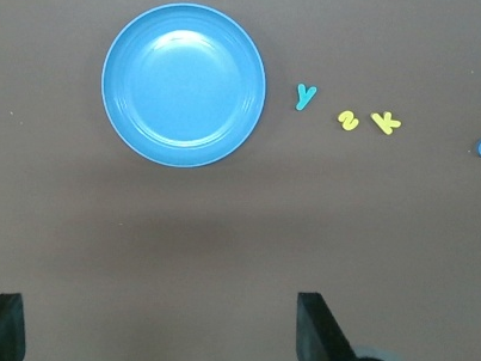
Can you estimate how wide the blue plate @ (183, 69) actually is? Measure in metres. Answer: 0.196 m.
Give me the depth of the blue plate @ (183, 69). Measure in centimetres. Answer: 57.1 cm.
